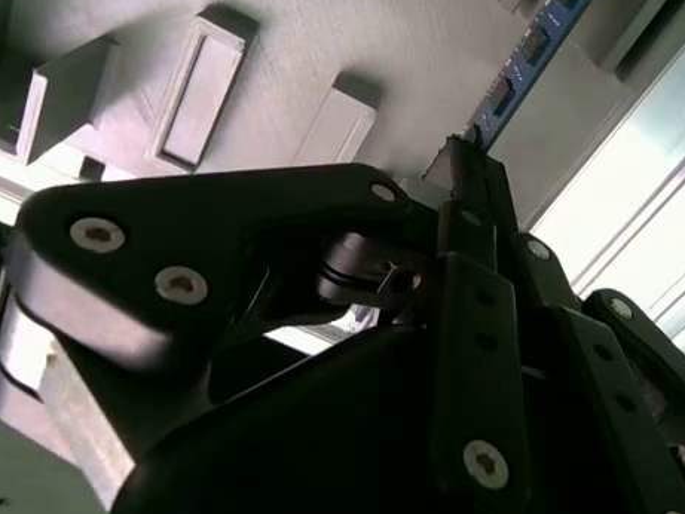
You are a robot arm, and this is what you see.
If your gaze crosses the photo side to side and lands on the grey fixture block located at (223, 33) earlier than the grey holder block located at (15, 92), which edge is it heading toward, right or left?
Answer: left
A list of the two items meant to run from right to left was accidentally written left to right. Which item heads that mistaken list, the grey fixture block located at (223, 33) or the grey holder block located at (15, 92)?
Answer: the grey holder block
